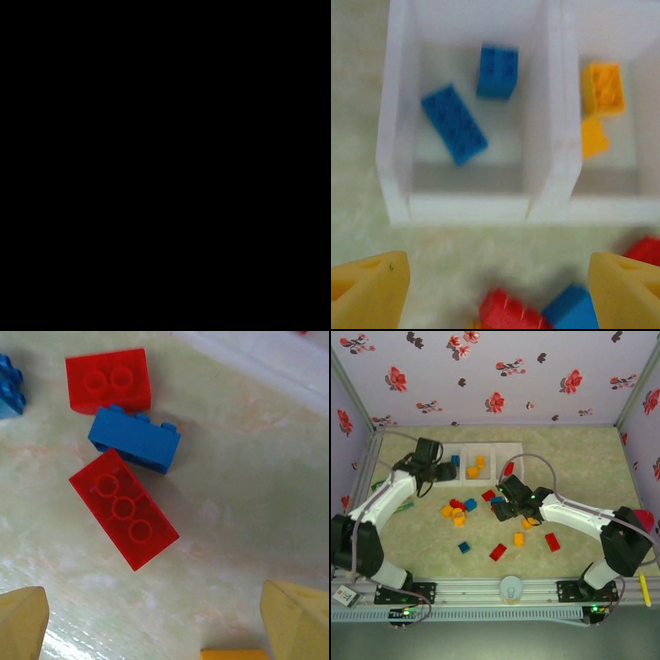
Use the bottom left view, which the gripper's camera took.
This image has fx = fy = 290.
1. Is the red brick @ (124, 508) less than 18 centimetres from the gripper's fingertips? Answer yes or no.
Yes.
